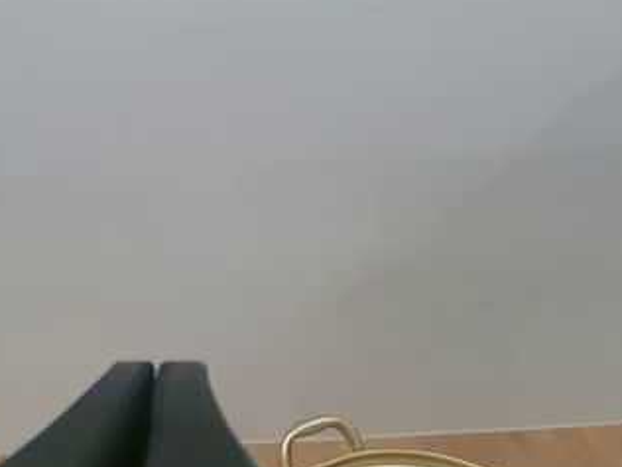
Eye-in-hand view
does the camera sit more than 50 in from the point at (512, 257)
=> No.
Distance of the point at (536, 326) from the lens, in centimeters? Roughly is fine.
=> Roughly 58 cm.
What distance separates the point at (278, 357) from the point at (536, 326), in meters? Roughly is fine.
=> Roughly 0.19 m.
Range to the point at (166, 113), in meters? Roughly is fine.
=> Roughly 0.49 m.
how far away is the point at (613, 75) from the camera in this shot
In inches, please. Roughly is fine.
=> Roughly 20 in.
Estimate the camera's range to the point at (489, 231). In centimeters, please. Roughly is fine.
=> Roughly 55 cm.
